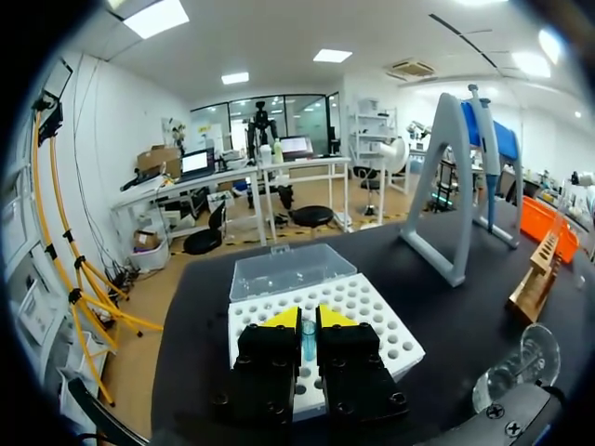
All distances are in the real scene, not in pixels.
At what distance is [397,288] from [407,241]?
13.3cm

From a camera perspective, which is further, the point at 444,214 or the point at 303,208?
the point at 303,208

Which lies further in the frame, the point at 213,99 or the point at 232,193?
the point at 213,99

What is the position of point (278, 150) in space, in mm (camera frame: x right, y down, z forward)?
(-237, -686, 1526)

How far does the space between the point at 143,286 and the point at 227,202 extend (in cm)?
195.7

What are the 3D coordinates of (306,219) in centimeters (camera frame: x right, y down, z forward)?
(-0.5, -9.6, 146.4)

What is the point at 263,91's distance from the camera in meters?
4.405

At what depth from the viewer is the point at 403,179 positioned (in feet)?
11.968

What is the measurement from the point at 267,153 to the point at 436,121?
1492 mm

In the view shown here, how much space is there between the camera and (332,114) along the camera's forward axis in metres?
5.092

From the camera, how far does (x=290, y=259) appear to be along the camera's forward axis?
10.88 inches

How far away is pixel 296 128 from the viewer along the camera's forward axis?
517.4 cm

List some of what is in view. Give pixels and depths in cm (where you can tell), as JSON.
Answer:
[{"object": "rack", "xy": [535, 283]}, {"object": "tip box", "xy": [372, 317], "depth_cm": 13.9}, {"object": "small bluish cylinder", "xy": [307, 341], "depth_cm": 9.6}, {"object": "beaker", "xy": [521, 367]}]

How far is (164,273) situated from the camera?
4.913 feet

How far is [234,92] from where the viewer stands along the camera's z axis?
166.26 inches

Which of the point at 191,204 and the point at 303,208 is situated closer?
the point at 303,208

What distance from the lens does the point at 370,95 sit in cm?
385.0
